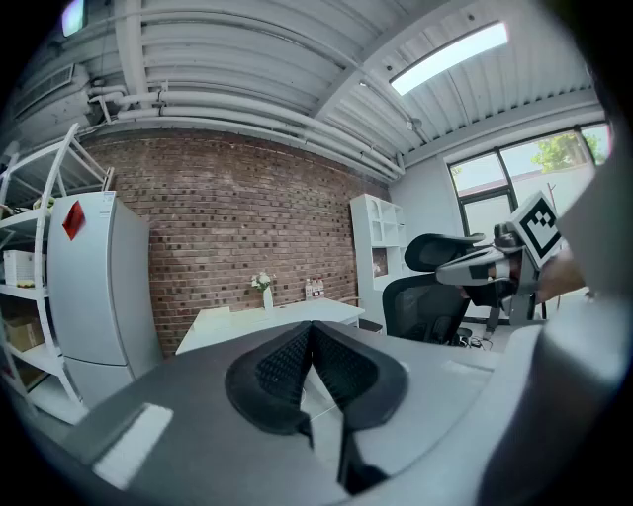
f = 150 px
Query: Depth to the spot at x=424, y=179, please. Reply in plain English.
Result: I'd estimate 6.9 feet.
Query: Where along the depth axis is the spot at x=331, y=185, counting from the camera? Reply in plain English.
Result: Close to 6.1 feet.
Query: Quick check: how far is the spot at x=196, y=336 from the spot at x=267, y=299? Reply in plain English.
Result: About 2.0 feet.
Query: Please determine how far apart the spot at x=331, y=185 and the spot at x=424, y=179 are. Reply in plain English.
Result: ~5.7 feet
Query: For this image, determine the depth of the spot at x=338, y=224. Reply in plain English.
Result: 6.1 feet.
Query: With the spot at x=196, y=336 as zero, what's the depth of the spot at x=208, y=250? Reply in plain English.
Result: The spot at x=208, y=250 is 1.3 feet farther back.
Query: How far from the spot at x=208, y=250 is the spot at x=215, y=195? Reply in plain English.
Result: roughly 1.6 feet
